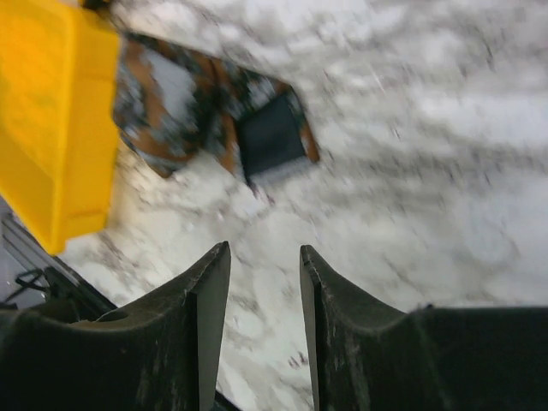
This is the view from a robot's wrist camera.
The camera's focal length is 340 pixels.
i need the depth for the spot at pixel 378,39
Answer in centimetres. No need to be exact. approx. 19 centimetres
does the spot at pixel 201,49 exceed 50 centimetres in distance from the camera no
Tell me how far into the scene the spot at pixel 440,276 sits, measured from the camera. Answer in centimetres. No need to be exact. approx. 19 centimetres
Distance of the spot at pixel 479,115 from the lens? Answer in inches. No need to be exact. approx. 7 inches
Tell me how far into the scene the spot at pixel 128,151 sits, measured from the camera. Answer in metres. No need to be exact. approx. 0.35 metres
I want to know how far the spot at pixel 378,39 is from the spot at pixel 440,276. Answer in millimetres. approx. 141 millimetres
